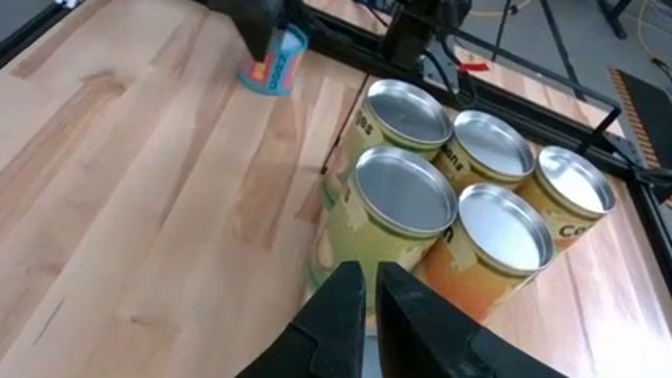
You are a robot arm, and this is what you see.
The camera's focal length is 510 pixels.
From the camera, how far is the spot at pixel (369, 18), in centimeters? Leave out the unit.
77.4
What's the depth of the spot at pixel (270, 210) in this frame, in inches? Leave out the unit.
17.5
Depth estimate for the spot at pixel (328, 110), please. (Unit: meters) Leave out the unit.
0.577
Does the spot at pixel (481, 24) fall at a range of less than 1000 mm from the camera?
no
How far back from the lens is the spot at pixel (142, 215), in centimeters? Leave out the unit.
39.3
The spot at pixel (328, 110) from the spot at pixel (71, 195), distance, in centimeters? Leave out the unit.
28.8
